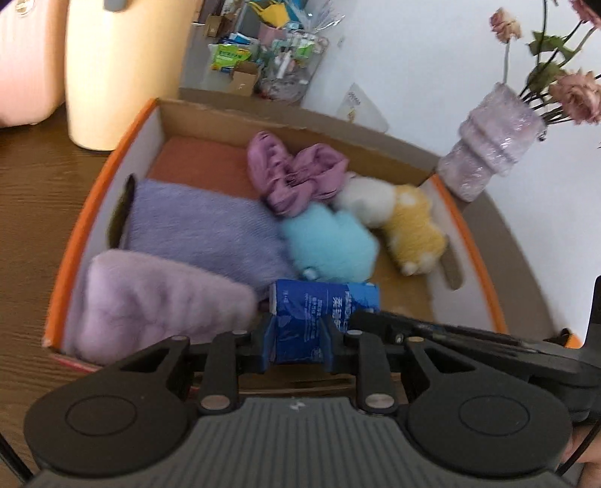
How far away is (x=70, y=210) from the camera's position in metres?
0.19

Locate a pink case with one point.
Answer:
(26, 59)

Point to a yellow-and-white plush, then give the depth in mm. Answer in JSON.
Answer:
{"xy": [409, 222], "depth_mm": 270}

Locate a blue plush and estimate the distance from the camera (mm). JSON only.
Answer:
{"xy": [331, 243], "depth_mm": 230}

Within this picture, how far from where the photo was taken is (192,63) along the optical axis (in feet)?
6.81

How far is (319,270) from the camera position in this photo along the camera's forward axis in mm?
221

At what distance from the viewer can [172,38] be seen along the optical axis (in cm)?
18.1

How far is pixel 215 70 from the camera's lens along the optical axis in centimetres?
207.4

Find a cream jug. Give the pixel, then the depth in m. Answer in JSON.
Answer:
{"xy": [116, 71], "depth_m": 0.170}

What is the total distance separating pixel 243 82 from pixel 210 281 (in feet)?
6.28

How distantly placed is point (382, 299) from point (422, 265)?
0.177 ft

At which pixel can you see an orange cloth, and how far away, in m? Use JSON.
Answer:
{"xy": [202, 161], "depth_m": 0.231}

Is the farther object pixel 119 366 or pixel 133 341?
pixel 133 341

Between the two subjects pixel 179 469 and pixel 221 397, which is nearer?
pixel 179 469

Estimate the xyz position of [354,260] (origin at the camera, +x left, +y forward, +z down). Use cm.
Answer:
(-4.7, 23.6, 0.7)

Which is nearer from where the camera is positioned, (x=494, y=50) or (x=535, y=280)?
(x=535, y=280)

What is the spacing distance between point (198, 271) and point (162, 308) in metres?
0.03

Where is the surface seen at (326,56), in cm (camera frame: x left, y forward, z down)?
(-17.7, 147.9, -124.7)

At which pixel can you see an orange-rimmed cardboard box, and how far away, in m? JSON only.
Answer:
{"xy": [71, 243], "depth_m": 0.108}

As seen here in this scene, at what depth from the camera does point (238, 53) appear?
192.2cm

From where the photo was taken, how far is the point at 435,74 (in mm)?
770

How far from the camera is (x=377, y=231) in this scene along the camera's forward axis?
303 millimetres

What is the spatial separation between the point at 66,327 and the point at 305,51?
1883mm
